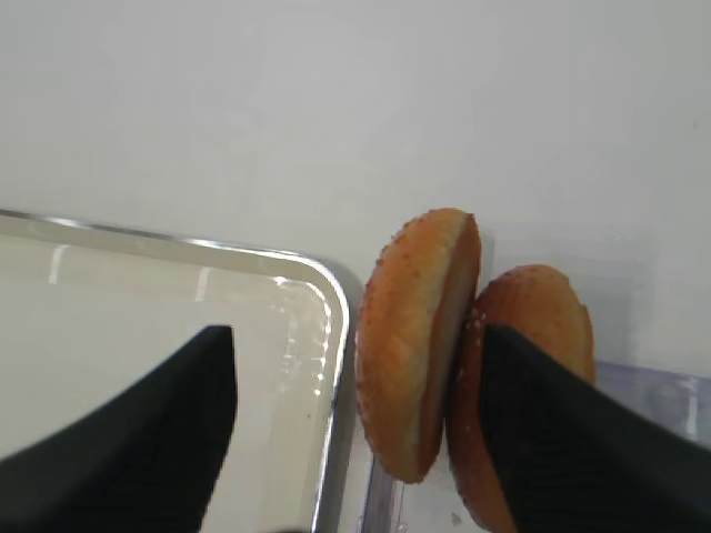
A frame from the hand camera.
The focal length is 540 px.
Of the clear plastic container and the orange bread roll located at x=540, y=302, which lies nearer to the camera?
orange bread roll
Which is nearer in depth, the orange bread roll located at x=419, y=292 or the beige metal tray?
orange bread roll
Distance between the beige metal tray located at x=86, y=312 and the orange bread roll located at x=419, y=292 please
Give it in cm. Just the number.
19.5
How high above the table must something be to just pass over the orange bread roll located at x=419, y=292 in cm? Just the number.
11.2
